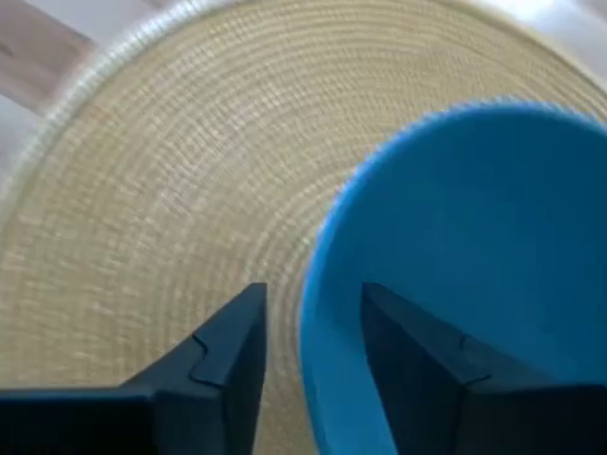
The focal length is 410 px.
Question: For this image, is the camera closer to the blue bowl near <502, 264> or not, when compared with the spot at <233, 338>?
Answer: No.

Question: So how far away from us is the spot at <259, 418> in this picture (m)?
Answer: Approximately 0.165 m.

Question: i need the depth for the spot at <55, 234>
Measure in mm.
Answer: Approximately 159 mm.

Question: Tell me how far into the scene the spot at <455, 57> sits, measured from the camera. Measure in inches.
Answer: Approximately 8.8 in.

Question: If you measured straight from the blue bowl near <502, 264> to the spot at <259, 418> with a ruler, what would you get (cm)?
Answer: Approximately 11.1 cm.

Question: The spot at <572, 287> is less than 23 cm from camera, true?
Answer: Yes.

